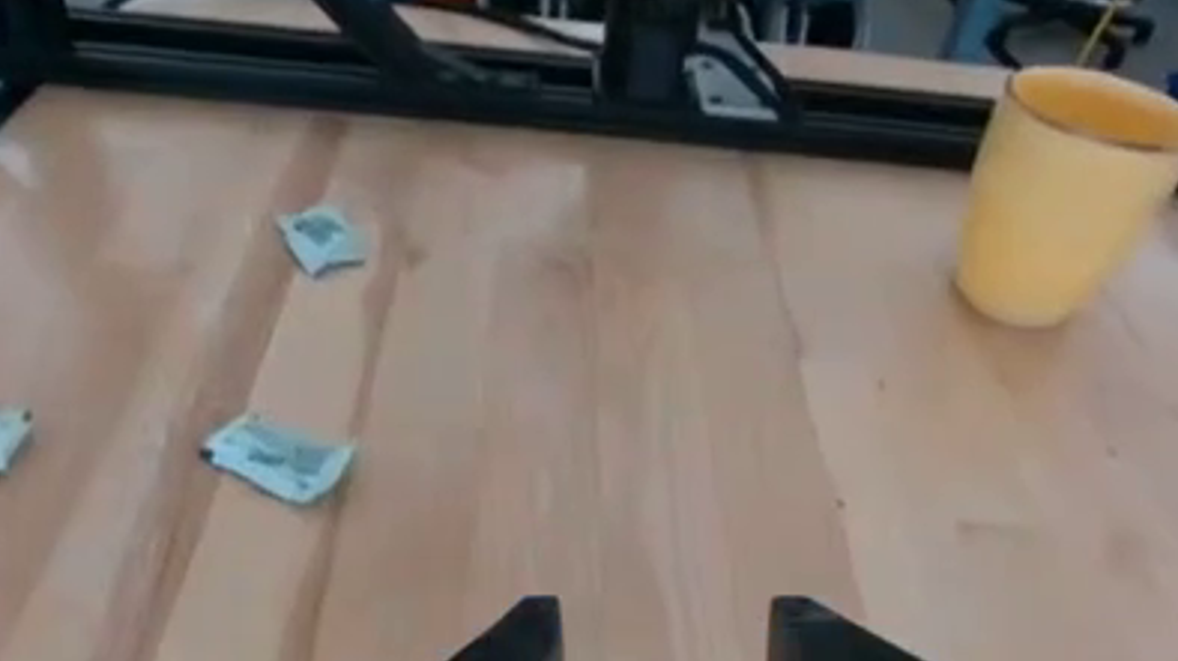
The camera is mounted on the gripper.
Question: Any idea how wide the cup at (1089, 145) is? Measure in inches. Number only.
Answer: 3.2

